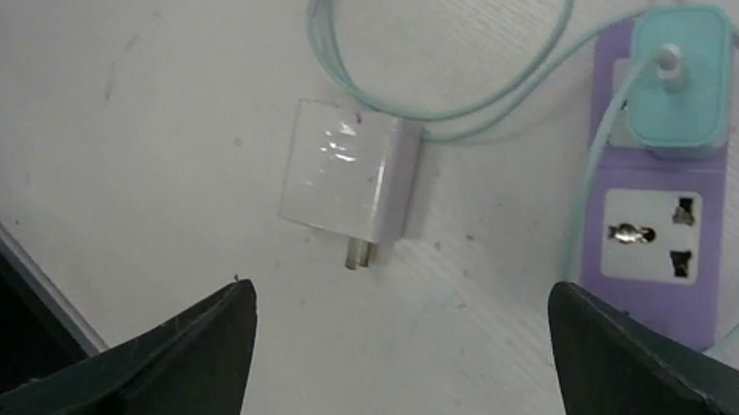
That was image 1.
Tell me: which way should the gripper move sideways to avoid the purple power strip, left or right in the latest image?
left
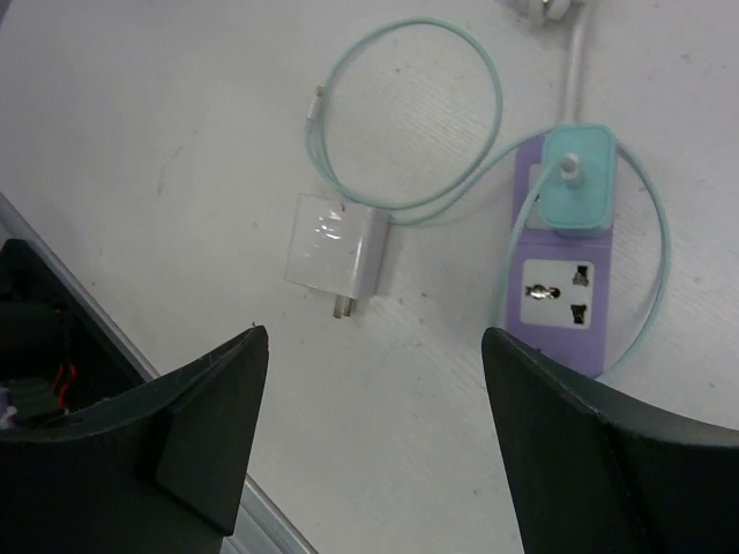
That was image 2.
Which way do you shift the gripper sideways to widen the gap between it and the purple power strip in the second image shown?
left
